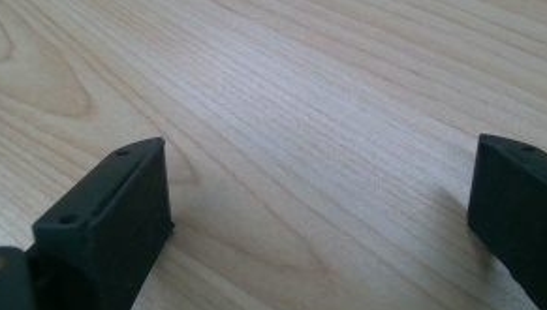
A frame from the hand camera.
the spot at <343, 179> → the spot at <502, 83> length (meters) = 0.061
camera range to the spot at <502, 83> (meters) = 0.124
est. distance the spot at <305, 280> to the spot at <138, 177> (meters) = 0.050
